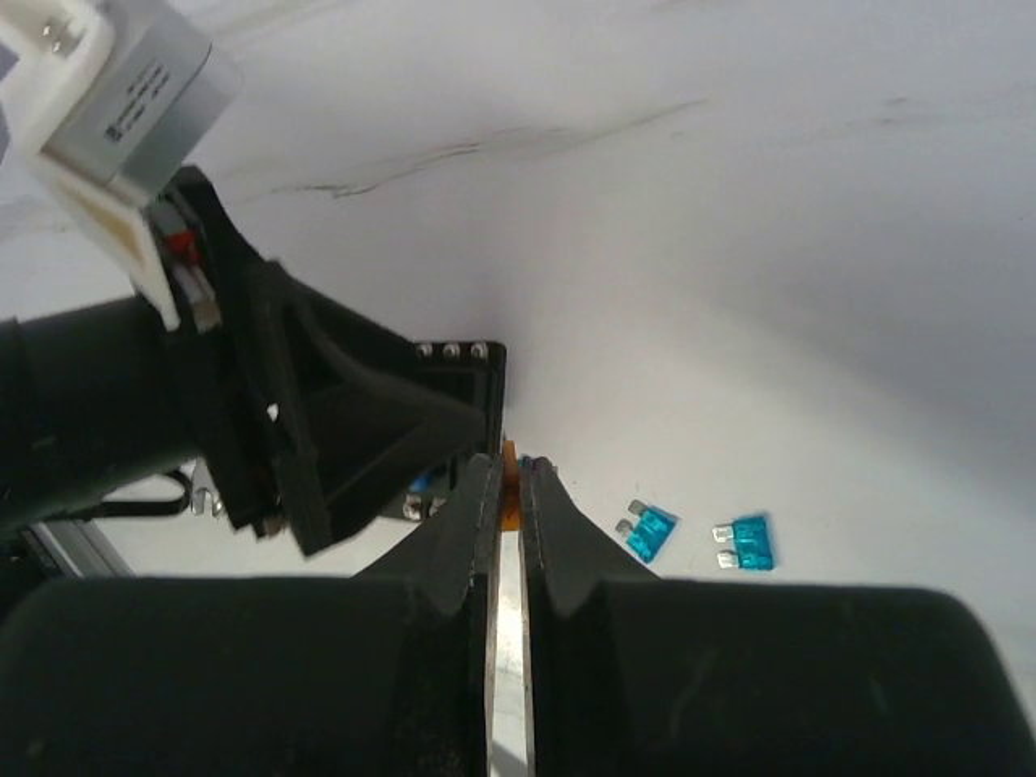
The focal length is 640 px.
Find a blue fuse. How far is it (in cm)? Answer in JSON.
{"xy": [750, 533], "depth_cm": 22.8}
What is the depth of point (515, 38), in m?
0.296
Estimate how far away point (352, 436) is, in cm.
20.5
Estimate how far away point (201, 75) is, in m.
0.146
